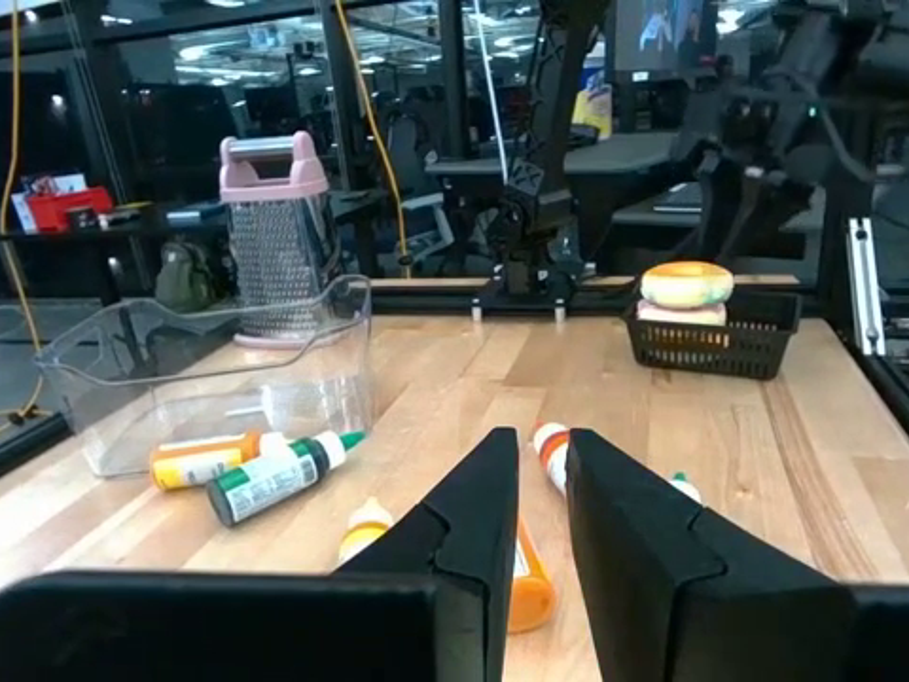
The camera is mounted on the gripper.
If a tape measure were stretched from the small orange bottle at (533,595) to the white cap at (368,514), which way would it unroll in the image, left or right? Left.
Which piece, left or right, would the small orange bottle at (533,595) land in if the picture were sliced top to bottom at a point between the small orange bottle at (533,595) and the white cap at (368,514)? Right.
